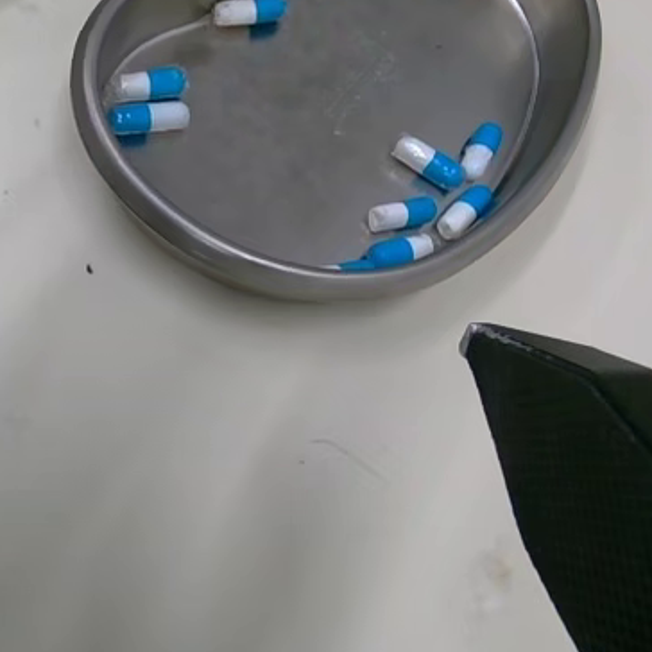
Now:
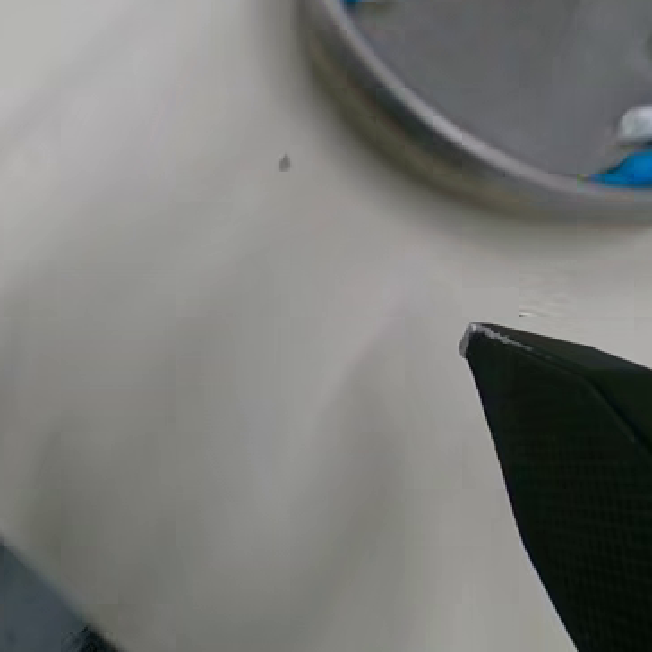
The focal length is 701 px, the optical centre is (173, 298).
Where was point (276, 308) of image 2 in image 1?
[86, 395]
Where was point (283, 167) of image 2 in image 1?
[90, 272]
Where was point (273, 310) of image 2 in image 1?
[83, 397]
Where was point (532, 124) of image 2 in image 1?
[297, 225]
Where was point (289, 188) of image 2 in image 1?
[95, 293]
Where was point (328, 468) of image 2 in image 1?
[132, 528]
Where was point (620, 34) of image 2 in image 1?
[367, 149]
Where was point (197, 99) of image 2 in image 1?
[17, 224]
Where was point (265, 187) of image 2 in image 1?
[76, 293]
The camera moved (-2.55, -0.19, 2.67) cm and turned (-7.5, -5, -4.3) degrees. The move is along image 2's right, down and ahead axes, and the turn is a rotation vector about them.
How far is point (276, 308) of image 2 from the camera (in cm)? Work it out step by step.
Match in image 1: (86, 395)
Lens distortion: small
With the camera's turn undone = (86, 395) rotated by (7.5, 5, 4.3) degrees = (145, 298)
Disparity in x = 145 - 276 = -131 px
Pixels from centre = 145 - 173 = -28 px
Depth = (focal length · move right - pixels from centre · move ahead) / disparity = (701 · (-2.55) - (-28) · 2.67) / (-131) = (-1787.55 - (-74.76)) / (-131) = -1712.79 / (-131) = 13.1 cm
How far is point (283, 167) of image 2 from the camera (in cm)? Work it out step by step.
Match in image 1: (90, 272)
Lens distortion: small
With the camera's turn undone = (90, 272) rotated by (7.5, 5, 4.3) degrees = (157, 176)
Disparity in x = 157 - 283 = -126 px
Pixels from centre = 157 - 173 = -16 px
Depth = (focal length · move right - pixels from centre · move ahead) / disparity = (701 · (-2.55) - (-16) · 2.67) / (-126) = (-1787.55 - (-42.72)) / (-126) = -1744.83 / (-126) = 13.8 cm
